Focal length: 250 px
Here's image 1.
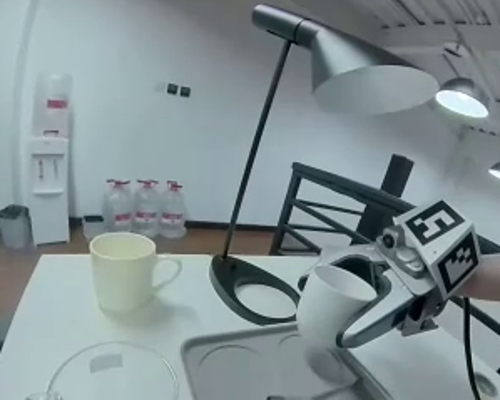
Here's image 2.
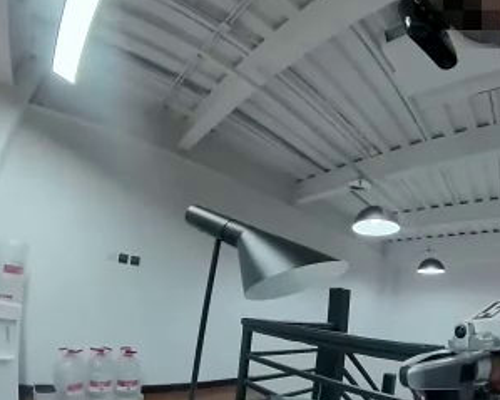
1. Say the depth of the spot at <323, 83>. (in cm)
Roughly 212.1 cm from the viewpoint.
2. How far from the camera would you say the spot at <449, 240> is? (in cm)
About 390.6 cm from the camera.
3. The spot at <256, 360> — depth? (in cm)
Looks like 127.9 cm.
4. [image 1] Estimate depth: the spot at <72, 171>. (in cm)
Maybe 211.2 cm.
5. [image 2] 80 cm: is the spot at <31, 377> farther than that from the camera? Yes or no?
Yes
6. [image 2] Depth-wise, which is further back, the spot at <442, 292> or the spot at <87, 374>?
The spot at <442, 292>, by depth.
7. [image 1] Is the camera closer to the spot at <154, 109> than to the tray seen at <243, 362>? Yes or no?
No
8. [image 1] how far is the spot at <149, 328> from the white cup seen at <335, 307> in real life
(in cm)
24.1 cm
